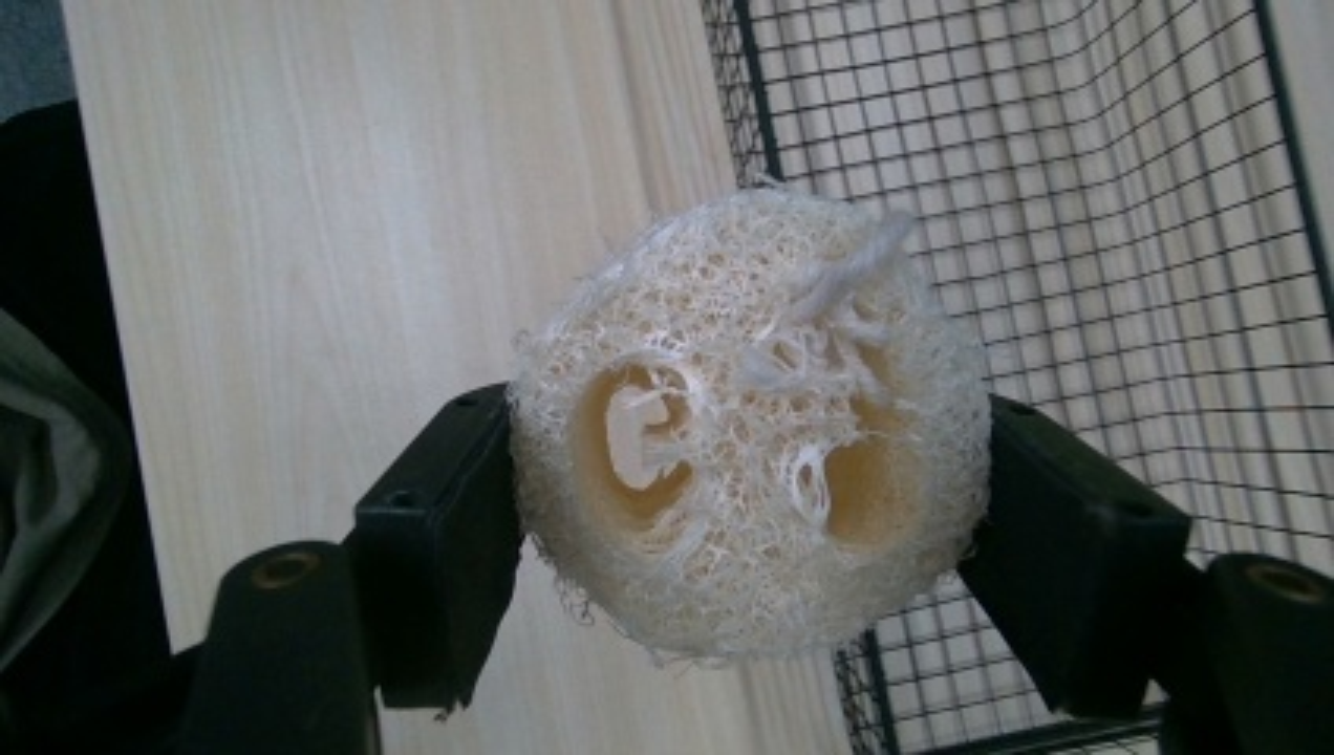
Planning a pinch grasp on the pale loofah sponge: how wide is it? (Unit: centimetres)

5.3 centimetres

Distance of the pale loofah sponge from the lens? (Unit: centimetres)

7.3 centimetres

